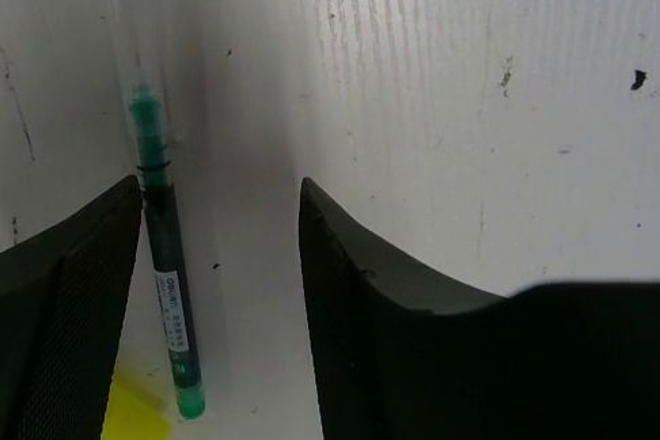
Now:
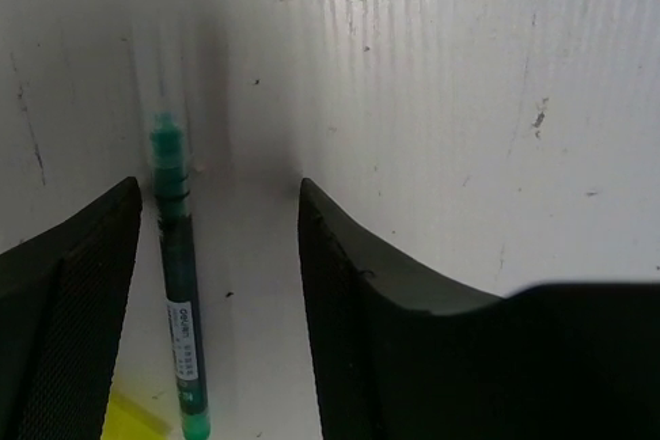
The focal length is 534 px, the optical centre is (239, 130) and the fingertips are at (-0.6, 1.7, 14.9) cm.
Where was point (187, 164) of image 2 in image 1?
[166, 134]
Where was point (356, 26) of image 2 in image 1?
out of view
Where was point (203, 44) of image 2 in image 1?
[175, 17]
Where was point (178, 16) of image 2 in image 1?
out of view
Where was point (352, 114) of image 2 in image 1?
[322, 80]
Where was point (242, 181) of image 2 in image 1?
[222, 152]
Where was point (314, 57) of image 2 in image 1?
[282, 26]
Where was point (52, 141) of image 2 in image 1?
[39, 119]
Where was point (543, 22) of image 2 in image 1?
out of view
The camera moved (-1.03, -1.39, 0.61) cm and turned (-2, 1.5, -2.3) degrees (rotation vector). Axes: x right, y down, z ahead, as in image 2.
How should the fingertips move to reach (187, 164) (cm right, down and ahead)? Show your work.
In image 1: (166, 134)
Lens distortion: small
Without the rotation = (166, 134) rotated by (2, -1.5, 2.3) degrees = (152, 112)
Disparity in y = 112 − 164 = -52 px
Pixels from centre = 112 − 130 = -18 px
Depth = (focal length × move down − pixels from centre × move ahead) ÷ disparity = (534 × (-1.39) − (-18) × 0.61) ÷ (-52) = (-742.26 − (-10.98)) ÷ (-52) = -731.28 ÷ (-52) = 14.1 cm
Right of the camera = (x − centre x) × depth ÷ focal length = (187 − 239) × 14.1 ÷ 534 = -1.4 cm
Down from the camera = (y − centre y) × depth ÷ focal length = (164 − 130) × 14.1 ÷ 534 = 0.9 cm
From the fingertips = (right, down, depth) − fingertips = (-1.4, 0.9, 14.1) − (-0.6, 1.7, 14.9) = (-0.8, -0.8, -0.8) cm
Is that point where the fingertips would close? maybe
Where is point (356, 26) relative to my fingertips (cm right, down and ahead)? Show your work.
In image 1: out of view, so can't triangulate
Estimated depth ≈ 13.5 cm
Right of the camera = (x − centre x) × depth ÷ focal length = (356 − 239) × 13.5 ÷ 534 = 3.0 cm
Down from the camera = (y − centre y) × depth ÷ focal length = (26 − 130) × 13.5 ÷ 534 = -2.6 cm
From the fingertips = (right, down, depth) − fingertips = (3.0, -2.6, 13.5) − (-0.6, 1.7, 14.9) = (3.6, -4.3, -1.4) cm
Is that point where the fingertips would close? no
